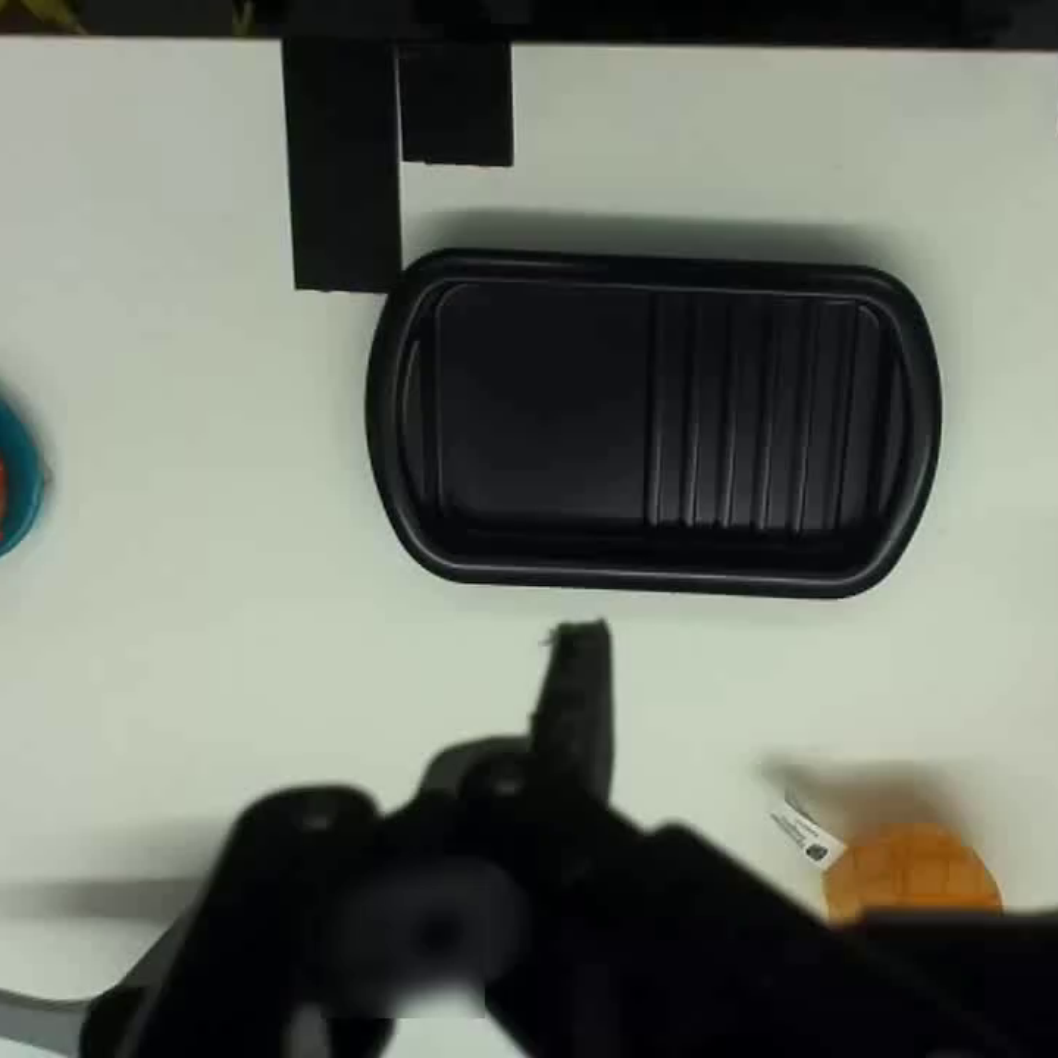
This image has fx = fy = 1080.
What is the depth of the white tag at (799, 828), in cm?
56.6
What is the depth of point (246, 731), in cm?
56.7
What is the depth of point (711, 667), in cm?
55.0
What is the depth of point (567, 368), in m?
0.50
